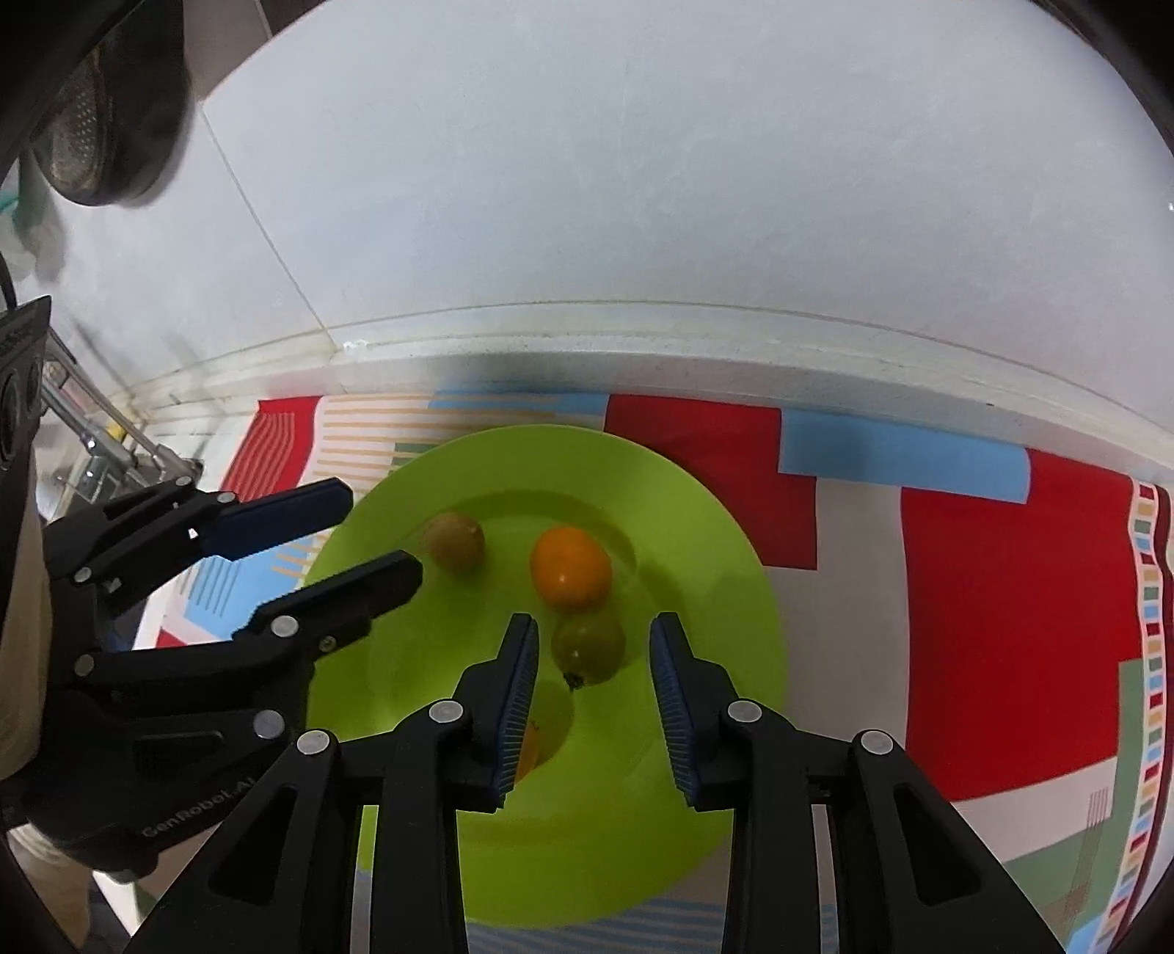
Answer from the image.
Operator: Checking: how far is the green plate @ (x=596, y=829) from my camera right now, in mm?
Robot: 131 mm
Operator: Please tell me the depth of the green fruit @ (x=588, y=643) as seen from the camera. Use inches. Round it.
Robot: 6 in
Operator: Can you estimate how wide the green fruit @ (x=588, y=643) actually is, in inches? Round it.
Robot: 1 in
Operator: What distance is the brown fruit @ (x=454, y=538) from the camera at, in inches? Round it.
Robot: 7 in
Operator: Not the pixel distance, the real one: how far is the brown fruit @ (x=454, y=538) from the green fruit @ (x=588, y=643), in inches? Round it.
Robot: 3 in
